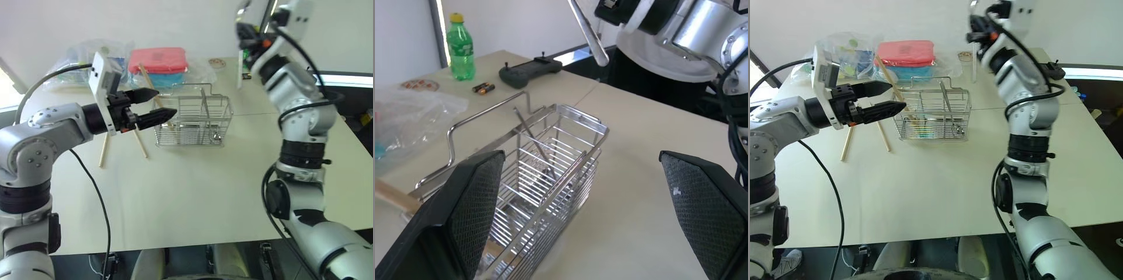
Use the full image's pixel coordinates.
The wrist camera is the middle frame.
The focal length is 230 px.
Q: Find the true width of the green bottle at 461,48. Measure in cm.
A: Approx. 6 cm.
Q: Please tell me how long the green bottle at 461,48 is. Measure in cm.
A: Approx. 16 cm.
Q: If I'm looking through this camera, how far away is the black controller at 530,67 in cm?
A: Approx. 68 cm.
